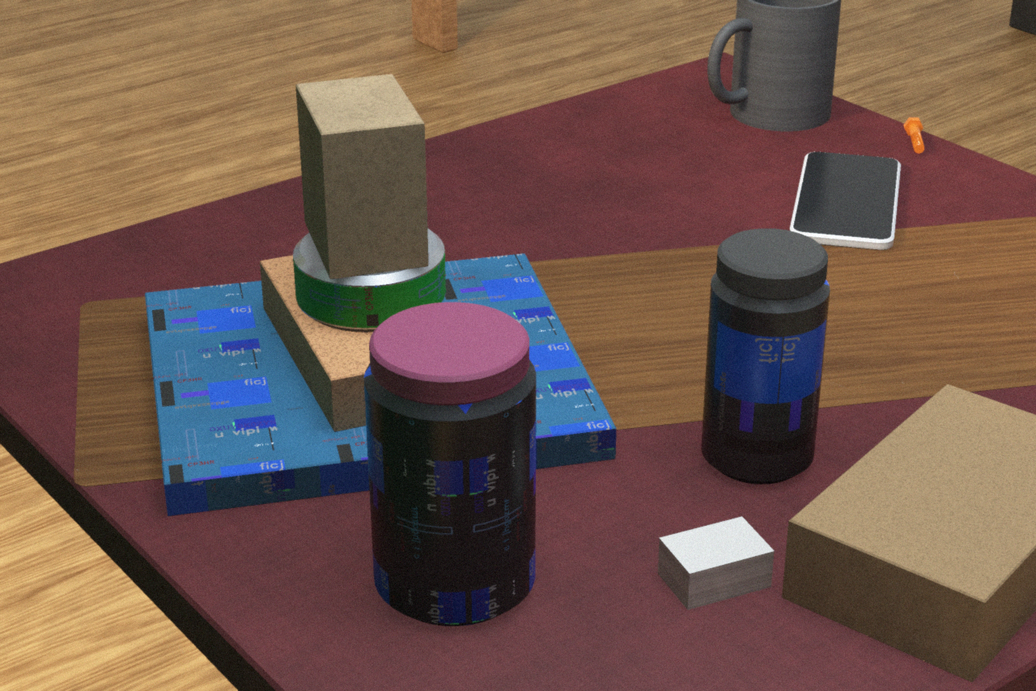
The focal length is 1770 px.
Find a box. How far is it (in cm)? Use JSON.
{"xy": [363, 175], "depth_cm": 93.3}
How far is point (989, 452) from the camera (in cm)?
88.6
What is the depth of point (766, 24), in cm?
133.3
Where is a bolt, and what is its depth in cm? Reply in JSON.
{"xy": [914, 133], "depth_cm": 134.0}
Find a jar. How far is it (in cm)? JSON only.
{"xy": [452, 462], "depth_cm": 78.8}
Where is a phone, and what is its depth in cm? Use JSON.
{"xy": [847, 201], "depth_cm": 123.8}
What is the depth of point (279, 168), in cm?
290.0
